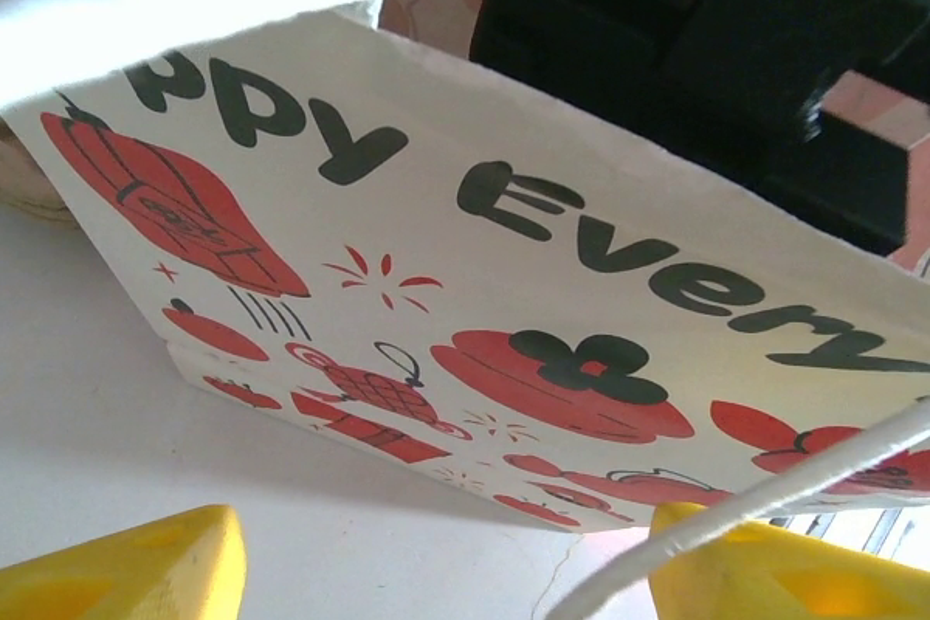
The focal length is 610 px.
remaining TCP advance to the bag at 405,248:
0.03m
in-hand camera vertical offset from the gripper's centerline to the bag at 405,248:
up 0.04m
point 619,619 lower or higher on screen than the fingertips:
lower
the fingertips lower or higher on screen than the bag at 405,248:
lower
